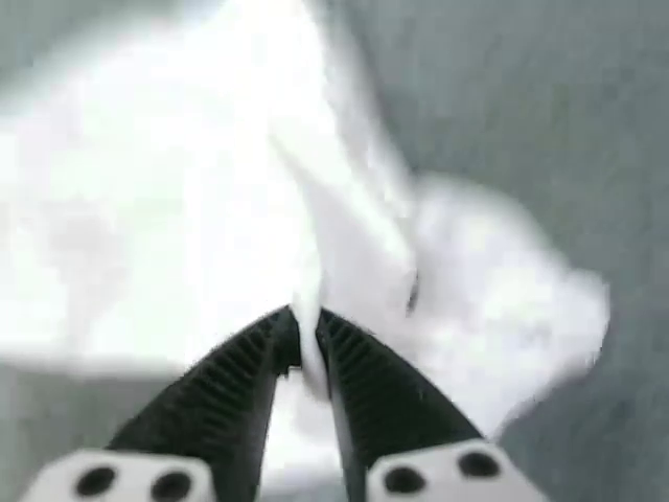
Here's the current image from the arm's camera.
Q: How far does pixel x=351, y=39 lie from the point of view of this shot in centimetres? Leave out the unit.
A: 20.0
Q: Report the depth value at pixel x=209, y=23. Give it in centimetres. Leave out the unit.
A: 19.9
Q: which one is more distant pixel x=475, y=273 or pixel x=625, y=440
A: pixel x=625, y=440
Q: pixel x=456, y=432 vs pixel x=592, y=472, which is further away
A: pixel x=592, y=472
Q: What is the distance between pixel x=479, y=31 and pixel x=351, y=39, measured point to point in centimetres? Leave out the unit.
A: 5.2
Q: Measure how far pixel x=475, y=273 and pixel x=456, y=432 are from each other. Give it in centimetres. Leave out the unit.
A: 11.1
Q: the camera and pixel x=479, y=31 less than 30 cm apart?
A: Yes
